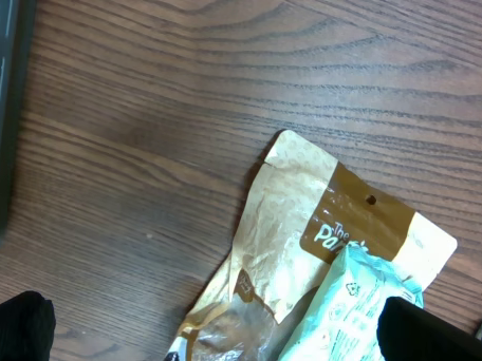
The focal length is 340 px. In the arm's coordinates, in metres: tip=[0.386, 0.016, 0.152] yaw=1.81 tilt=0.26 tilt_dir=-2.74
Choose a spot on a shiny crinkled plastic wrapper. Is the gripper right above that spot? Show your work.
Shiny crinkled plastic wrapper: at (314, 210)
Spot straight below the gripper: (220, 195)
Offset right in the picture ~ 0.061 m
Offset up in the picture ~ -0.004 m
Picture right, in the arm's axes = (cos(yaw), sin(yaw)) = (cos(1.81), sin(1.81)) = (-0.237, 0.972)
Picture up, in the arm's axes = (-sin(yaw), cos(yaw)) = (-0.972, -0.237)
Move = offset right * picture right + offset up * picture up = 0.061 * (-0.237, 0.972) + (-0.004) * (-0.972, -0.237) = (-0.011, 0.060) m
Goal = tip + move = (0.386, 0.016) + (-0.011, 0.060) = (0.375, 0.076) m
Length of the move = sqrt((-0.011)**2 + 0.060**2) = 0.061 m
Lined up (within 0.02 m)? 0.061 >= 0.02, so no
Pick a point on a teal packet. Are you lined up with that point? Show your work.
Teal packet: at (331, 349)
Spot straight below the gripper: (220, 195)
Offset right in the picture ~ 0.071 m
Offset up in the picture ~ -0.087 m
Picture right, in the arm's axes = (cos(yaw), sin(yaw)) = (cos(1.81), sin(1.81)) = (-0.237, 0.972)
Picture up, in the arm's axes = (-sin(yaw), cos(yaw)) = (-0.972, -0.237)
Move = offset right * picture right + offset up * picture up = 0.071 * (-0.237, 0.972) + (-0.087) * (-0.972, -0.237) = (0.068, 0.090) m
Goal = tip + move = (0.386, 0.016) + (0.068, 0.090) = (0.454, 0.106) m
Length of the move = sqrt(0.068**2 + 0.090**2) = 0.113 m
Lined up (within 0.02 m)? 0.113 >= 0.02, so no
